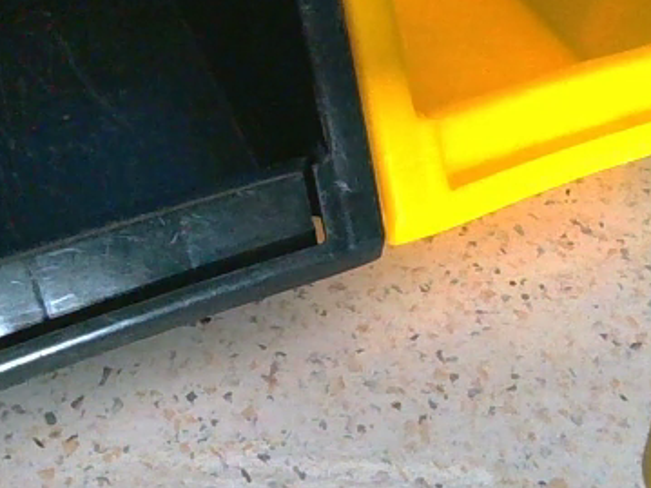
With the gripper as reference, the black bin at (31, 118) sits to the left.
